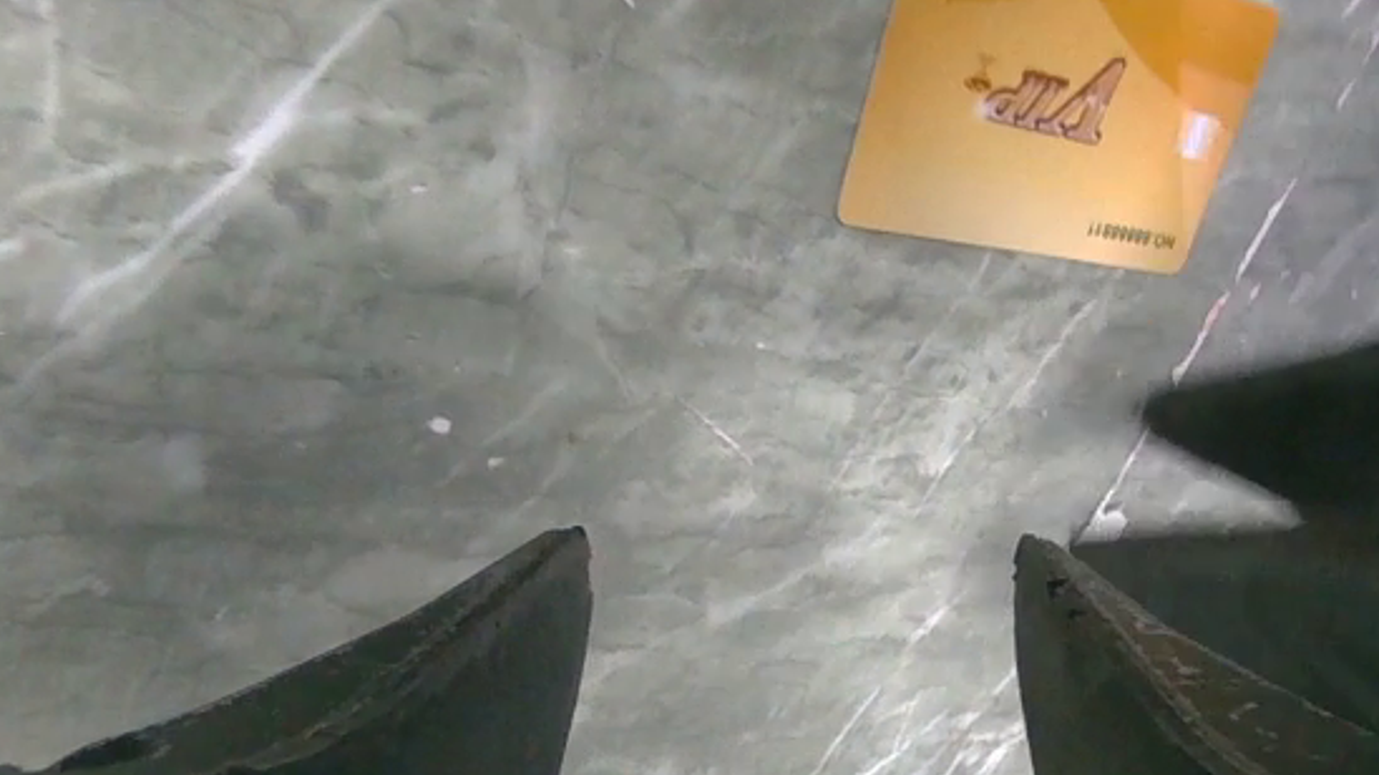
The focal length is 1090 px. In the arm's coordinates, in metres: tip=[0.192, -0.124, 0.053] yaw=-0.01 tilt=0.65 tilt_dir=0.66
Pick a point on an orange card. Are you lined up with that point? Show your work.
Orange card: pixel (1070, 61)
Spot straight below the gripper: (669, 419)
Gap right in the image ≈ 0.077 m
Gap up in the image ≈ 0.052 m
Image right, in the arm's axes = (cos(yaw), sin(yaw)) = (cos(-0.01), sin(-0.01)) = (1.000, -0.010)
Image up, in the arm's axes = (-sin(yaw), cos(yaw)) = (0.010, 1.000)
Move = gap right · image right + gap up · image up = 0.077 · (1.000, -0.010) + 0.052 · (0.010, 1.000) = (0.078, 0.051) m
Goal = tip + move = (0.192, -0.124) + (0.078, 0.051) = (0.270, -0.073) m
Distance to move = √(0.078² + 0.051²) = 0.093 m
Lined up (within 0.02 m)? 0.093 ≥ 0.02, so no
